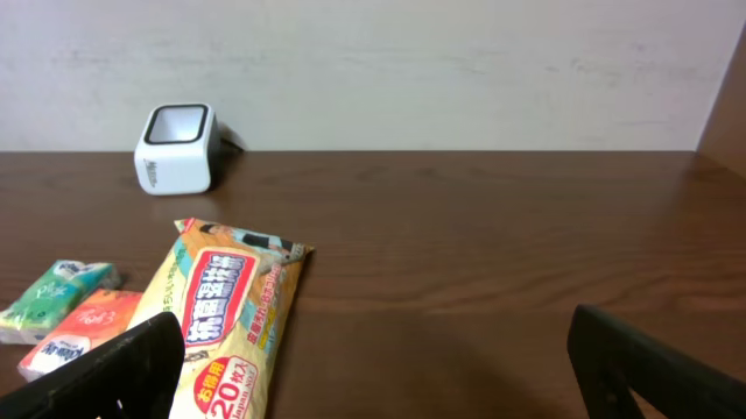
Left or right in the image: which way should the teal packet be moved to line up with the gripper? right
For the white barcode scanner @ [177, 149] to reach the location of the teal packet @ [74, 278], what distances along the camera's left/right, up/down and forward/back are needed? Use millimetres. 3mm left, 129mm down, 159mm back
